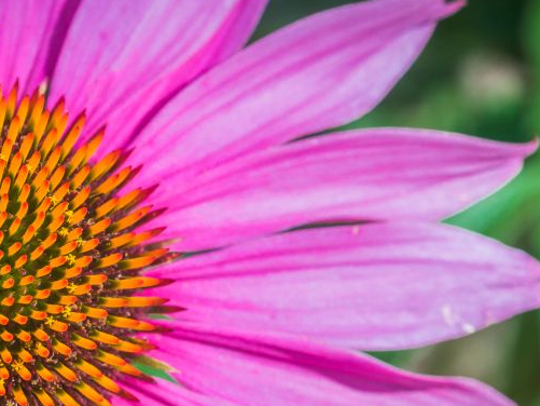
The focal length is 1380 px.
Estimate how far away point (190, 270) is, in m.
0.12
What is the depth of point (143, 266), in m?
0.12
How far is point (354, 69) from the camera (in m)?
0.12
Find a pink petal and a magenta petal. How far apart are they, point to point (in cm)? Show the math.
Pink petal: pixel (350, 397), depth ≈ 11.7 cm
Magenta petal: pixel (334, 185), depth ≈ 11.8 cm
Offset in the image plane ≈ 1.8 cm
Depth offset = 11.8 − 11.7 = 0.1 cm
Distance = √(offset in the image plane² + depth offset²) = √(1.8² + 0.1²) = 1.8 cm
